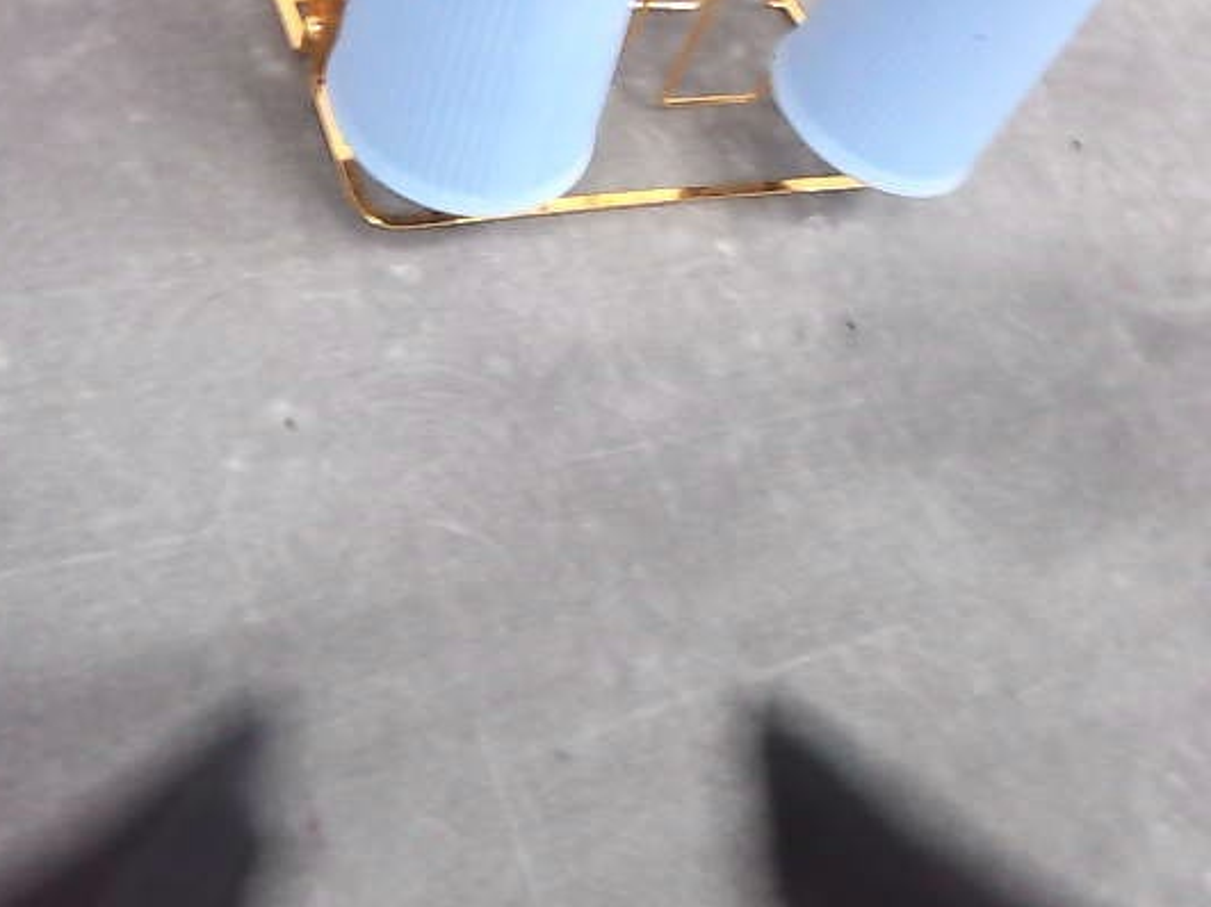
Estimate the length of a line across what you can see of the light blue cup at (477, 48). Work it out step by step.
Physical span ≈ 7.5 cm
Edges: (345, 12), (609, 85)
Apparent span = √((609 − 345)² + (85 − 12)²) = 274 px
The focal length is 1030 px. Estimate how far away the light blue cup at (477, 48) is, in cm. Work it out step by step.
Distance from the camera = focal length × physical span / apparent span = 1030 × 7.5 / 274 = 28.2 cm
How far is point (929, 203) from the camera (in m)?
0.437
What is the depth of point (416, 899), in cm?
25.5
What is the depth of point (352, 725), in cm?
26.8
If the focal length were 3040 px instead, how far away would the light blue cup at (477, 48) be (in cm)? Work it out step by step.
Distance from the camera = focal length × physical span / apparent span = 3040 × 7.5 / 274 = 83.2 cm
